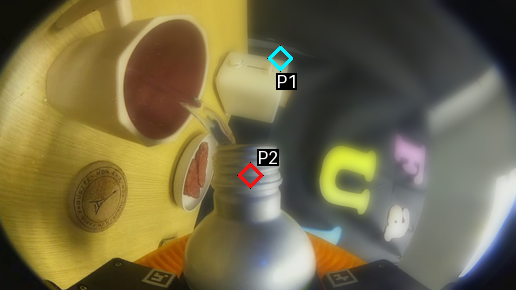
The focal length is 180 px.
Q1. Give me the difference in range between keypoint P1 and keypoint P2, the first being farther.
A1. 80.3 cm.

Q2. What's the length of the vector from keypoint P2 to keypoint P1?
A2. 98.2 cm.

